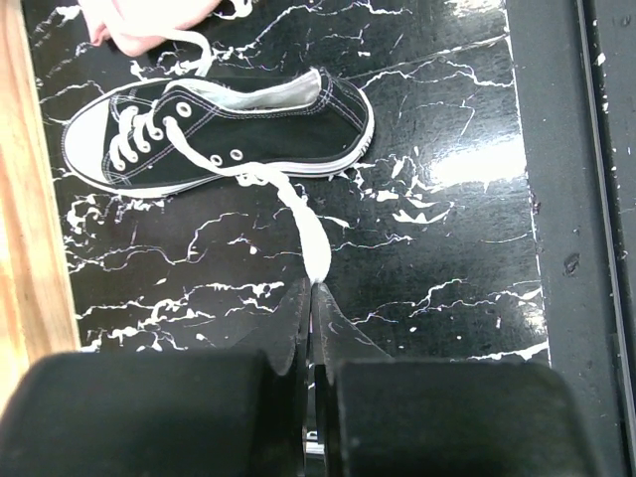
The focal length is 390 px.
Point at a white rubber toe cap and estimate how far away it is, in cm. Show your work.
Location: (82, 143)
Edges: (85, 176), (86, 107)
Span in the image = √((86 - 85)² + (176 - 107)²) = 69 px
Real span ≈ 5.5 cm
Depth = focal length × real span / span in the image = 390 × 5.5 / 69 = 31.1 cm
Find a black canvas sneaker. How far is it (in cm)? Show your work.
Location: (204, 131)
Edges: (211, 81), (223, 175)
Span in the image = √((223 - 211)² + (175 - 81)²) = 95 px
Real span ≈ 6.3 cm
Depth = focal length × real span / span in the image = 390 × 6.3 / 95 = 25.9 cm
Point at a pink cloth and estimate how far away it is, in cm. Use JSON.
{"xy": [109, 19], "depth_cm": 30.8}
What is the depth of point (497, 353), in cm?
24.8
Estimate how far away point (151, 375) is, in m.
0.033
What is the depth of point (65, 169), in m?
0.368
